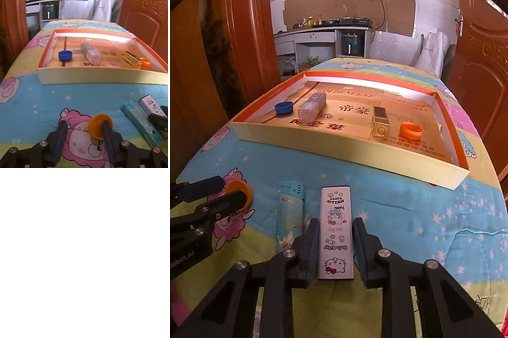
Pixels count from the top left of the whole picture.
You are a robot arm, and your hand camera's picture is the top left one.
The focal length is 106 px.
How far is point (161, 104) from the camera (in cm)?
16.4
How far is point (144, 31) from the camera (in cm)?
68.4
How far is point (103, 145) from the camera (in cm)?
11.5
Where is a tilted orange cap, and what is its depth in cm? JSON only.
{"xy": [100, 126], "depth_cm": 11.8}
